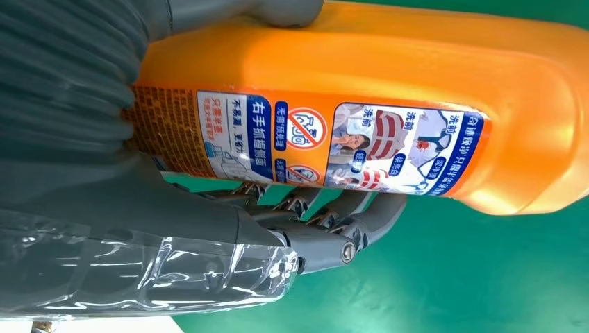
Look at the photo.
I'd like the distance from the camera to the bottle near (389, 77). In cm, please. 10.7 centimetres.
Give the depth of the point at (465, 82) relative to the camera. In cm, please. 10.5 centimetres.
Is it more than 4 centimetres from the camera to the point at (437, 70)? Yes.
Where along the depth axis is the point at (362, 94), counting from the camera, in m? 0.108 metres.
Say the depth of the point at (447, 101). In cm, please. 10.7 centimetres.
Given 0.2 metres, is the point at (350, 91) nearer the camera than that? Yes.
